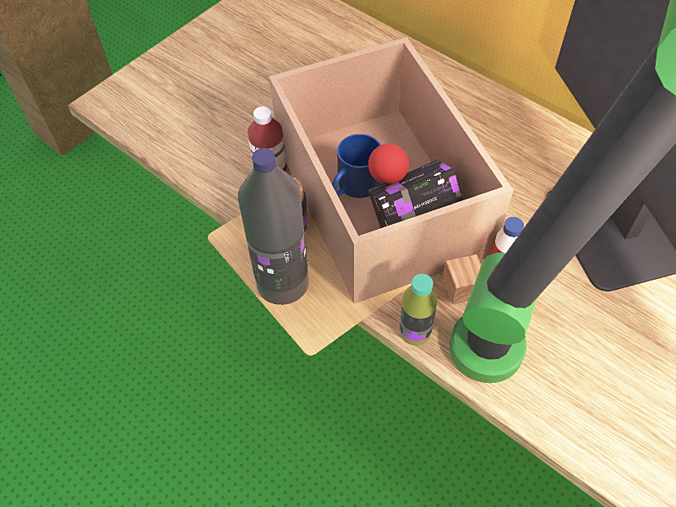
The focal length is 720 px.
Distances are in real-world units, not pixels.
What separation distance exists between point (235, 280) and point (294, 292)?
106.6 cm

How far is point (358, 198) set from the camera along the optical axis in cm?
130.1

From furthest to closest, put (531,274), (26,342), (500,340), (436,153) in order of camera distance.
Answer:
1. (26,342)
2. (436,153)
3. (500,340)
4. (531,274)

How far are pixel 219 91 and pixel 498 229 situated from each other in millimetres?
649

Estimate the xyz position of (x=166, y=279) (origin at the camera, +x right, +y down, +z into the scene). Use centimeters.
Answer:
(-52.5, 7.9, 221.0)

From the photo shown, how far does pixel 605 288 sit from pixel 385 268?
0.366 meters

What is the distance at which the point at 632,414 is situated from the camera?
1.067 m

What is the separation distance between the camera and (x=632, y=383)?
43.12 inches

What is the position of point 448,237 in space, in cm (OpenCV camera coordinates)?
(17.2, -2.4, 112.9)

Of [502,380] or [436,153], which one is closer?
[502,380]

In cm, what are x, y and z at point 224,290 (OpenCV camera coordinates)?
(-34.3, 11.1, 218.4)

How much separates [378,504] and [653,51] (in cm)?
145.6

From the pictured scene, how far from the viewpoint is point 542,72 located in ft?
4.807

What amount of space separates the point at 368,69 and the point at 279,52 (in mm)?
303

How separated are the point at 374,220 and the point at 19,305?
1.371 metres

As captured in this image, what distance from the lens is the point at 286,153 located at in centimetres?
131.8

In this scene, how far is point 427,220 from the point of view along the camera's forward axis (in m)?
1.066

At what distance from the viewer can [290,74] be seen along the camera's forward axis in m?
1.242

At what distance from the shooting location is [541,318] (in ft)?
3.805

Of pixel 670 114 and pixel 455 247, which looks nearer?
pixel 670 114

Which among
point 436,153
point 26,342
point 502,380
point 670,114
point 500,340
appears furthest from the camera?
point 26,342

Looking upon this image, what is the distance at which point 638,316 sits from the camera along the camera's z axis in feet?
3.803
